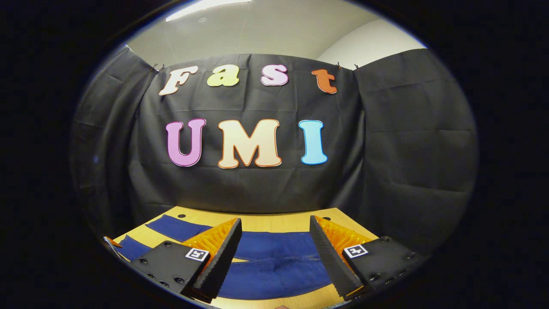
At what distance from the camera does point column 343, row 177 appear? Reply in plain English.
Looks like 853 mm.
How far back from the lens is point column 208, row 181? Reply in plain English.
Maybe 724 mm.
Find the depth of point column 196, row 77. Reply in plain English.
It's roughly 683 mm from the lens.
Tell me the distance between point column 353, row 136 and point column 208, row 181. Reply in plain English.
About 1013 mm, straight-line.
